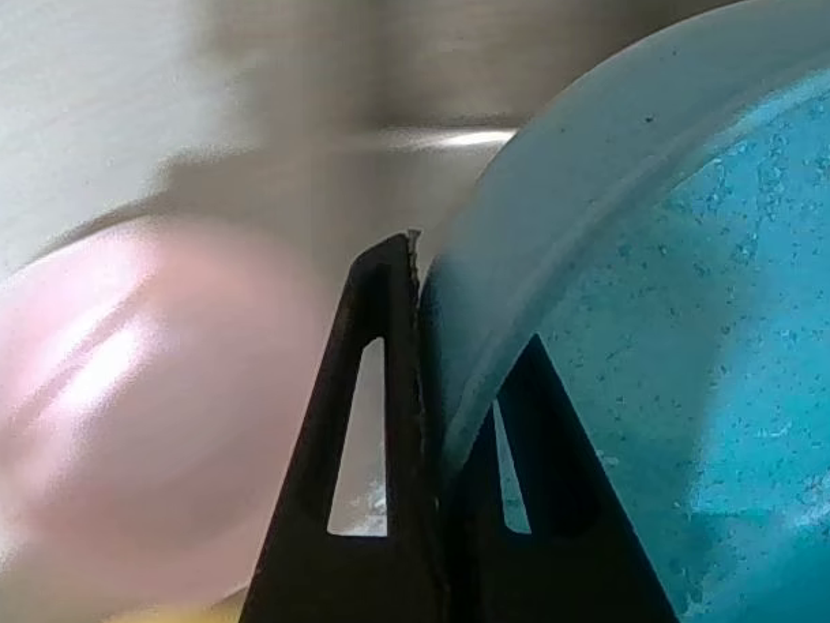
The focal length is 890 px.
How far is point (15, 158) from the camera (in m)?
0.33
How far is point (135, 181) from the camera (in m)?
0.34
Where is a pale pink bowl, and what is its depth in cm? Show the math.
Position in the image: (153, 340)
Edges: (79, 575), (194, 221)
Size in the image = √((194 − 79)² + (575 − 221)²) = 372 px
Actual size ≈ 13.3 cm
Depth = focal length × actual size ÷ size in the image = 890 × 13.3 ÷ 372 = 31.8 cm
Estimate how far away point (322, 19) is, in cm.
35.5
